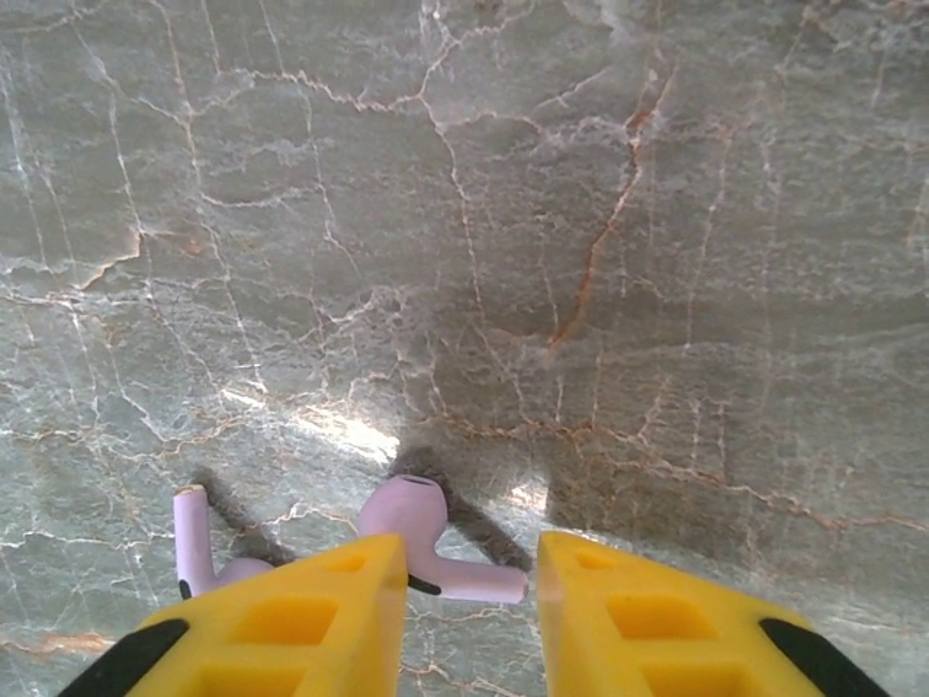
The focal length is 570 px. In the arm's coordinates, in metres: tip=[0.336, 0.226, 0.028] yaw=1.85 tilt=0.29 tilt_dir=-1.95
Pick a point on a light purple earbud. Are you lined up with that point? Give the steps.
Light purple earbud: at (414, 516)
Spot straight below the gripper: (486, 518)
Error right in the image ≈ -0.012 m
Error up in the image ≈ 0.003 m
Image right, in the arm's axes = (cos(yaw), sin(yaw)) = (cos(1.85), sin(1.85)) = (-0.276, 0.961)
Image up, in the arm's axes = (-sin(yaw), cos(yaw)) = (-0.961, -0.276)
Move = error right × image right + error up × image up = -0.012 × (-0.276, 0.961) + 0.003 × (-0.961, -0.276) = (0.000, -0.012) m
New position = tip + move = (0.336, 0.226) + (0.000, -0.012) = (0.336, 0.214) m
Length of the move = √(0.000² + (-0.012)²) = 0.012 m
Lined up (within 0.02 m)? 0.012 < 0.02, so yes
